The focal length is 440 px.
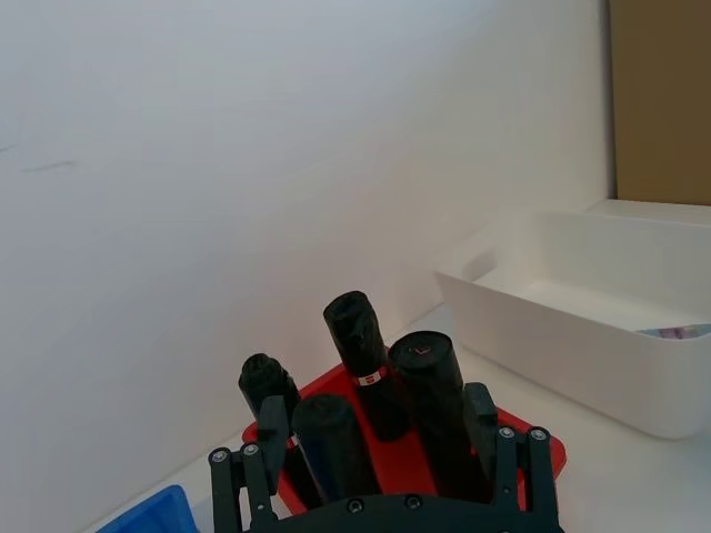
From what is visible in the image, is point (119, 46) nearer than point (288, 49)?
Yes

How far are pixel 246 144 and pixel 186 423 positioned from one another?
32.1 cm

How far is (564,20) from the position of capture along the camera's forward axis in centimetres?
71.5

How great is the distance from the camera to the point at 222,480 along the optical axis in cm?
14.4

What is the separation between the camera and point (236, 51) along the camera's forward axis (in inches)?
17.85

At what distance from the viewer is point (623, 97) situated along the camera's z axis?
2.550 feet

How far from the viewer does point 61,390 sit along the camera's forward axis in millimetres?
421

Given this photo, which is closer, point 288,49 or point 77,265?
point 77,265

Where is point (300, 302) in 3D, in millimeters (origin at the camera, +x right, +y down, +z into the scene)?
(-71, 53, 546)

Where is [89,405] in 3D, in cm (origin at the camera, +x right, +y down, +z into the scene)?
(-27.0, 14.7, 43.7)

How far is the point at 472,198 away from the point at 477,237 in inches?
4.44

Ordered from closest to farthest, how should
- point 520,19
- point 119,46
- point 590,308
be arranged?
point 119,46 < point 590,308 < point 520,19

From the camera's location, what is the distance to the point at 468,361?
0.53m

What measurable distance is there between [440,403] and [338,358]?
1.012 ft

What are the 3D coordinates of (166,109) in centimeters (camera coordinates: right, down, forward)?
(-18.9, -14.9, 42.8)

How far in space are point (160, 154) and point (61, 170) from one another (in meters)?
0.09

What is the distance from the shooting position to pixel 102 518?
1.524 ft

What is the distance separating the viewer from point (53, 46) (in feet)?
1.23

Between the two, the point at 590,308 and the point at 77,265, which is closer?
the point at 77,265

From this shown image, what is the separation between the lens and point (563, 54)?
2.391 feet

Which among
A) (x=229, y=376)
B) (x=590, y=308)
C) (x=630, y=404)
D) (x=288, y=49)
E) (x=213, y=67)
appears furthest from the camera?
(x=590, y=308)

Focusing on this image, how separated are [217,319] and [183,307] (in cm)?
4.0

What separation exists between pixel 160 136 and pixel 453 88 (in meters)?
0.40
